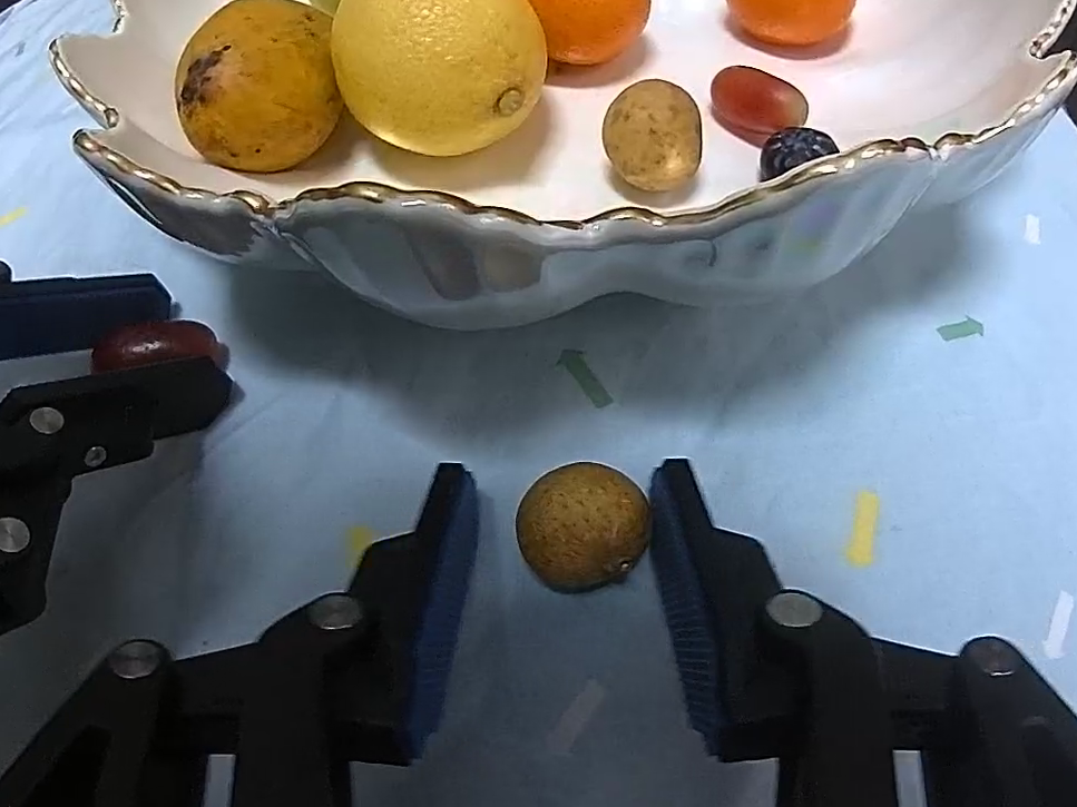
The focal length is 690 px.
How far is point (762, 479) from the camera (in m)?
0.127
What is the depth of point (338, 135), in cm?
18.5
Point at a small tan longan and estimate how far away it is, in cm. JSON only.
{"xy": [583, 527], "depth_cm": 10.7}
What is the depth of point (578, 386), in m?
0.144
